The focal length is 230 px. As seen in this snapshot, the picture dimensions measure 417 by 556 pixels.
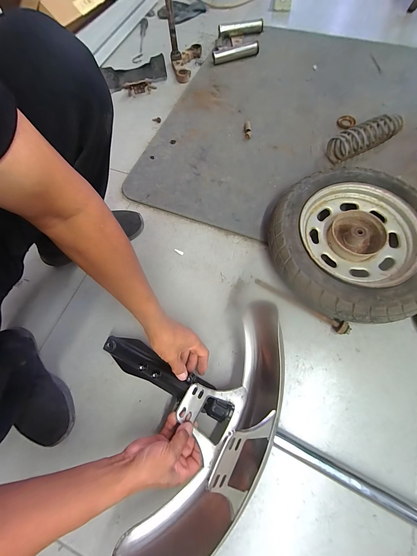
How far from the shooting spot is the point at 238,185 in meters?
0.681

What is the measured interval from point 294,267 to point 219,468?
37.5 centimetres

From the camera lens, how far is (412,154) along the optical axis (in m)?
0.714

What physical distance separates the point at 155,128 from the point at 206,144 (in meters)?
0.191

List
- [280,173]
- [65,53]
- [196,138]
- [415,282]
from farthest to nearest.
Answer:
[196,138], [280,173], [415,282], [65,53]

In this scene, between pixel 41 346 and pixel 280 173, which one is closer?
pixel 41 346

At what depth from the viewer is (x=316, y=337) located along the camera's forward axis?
524mm

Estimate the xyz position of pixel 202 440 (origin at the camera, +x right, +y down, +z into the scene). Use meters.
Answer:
(-0.010, 0.296, 0.424)

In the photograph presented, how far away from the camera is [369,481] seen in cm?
42.3

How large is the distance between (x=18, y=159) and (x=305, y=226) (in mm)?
534

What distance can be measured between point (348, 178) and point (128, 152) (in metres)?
0.650

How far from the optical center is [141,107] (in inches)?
33.85

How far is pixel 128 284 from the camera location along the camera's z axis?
1.160 feet

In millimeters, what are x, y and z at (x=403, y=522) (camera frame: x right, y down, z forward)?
(340, 427, 407)

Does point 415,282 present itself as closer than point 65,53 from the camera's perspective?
No

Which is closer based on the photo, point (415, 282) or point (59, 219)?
point (59, 219)

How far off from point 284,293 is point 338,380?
0.211 m

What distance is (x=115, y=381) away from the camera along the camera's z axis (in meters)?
0.509

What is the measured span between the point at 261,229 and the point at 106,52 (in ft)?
3.710

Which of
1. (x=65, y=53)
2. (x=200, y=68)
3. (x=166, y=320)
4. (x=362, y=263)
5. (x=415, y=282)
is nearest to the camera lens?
(x=65, y=53)

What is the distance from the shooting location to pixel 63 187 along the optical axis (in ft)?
0.836

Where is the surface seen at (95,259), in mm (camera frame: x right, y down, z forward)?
(-156, -25, 321)

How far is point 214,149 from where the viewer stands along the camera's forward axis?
0.744 metres
